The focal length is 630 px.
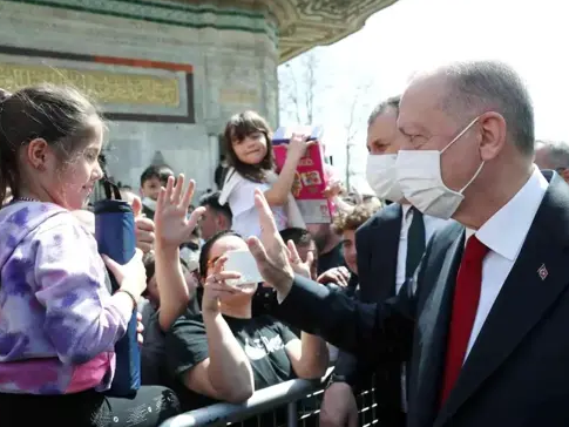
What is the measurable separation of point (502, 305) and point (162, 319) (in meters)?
1.41

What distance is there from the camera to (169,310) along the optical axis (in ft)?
7.81

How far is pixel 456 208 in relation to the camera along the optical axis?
1592mm

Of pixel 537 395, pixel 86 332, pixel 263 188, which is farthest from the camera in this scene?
pixel 263 188

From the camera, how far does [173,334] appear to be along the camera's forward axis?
229cm

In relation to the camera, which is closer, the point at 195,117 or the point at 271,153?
the point at 271,153

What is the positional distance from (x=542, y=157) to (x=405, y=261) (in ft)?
5.15

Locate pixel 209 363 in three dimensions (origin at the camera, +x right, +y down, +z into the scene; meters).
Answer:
(-0.25, 0.50, 2.12)

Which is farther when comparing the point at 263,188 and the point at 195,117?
the point at 195,117

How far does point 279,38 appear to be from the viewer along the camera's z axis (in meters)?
14.2

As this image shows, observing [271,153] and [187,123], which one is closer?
[271,153]

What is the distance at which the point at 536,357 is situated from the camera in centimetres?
130

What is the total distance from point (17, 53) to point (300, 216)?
6185 millimetres

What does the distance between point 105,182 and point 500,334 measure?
1.32 m

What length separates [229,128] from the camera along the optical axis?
4018 mm

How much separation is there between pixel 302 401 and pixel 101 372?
0.97m

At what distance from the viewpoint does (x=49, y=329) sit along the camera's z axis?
1.50 metres

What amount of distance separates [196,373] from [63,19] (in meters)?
8.04

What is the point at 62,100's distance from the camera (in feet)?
5.82

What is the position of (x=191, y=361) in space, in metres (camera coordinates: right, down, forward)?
(-0.32, 0.52, 2.19)

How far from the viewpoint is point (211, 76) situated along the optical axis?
10.3 metres

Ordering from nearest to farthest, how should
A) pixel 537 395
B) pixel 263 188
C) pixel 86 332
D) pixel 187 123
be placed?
pixel 537 395, pixel 86 332, pixel 263 188, pixel 187 123

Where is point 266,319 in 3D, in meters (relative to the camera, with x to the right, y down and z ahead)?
(-0.07, 0.45, 2.65)
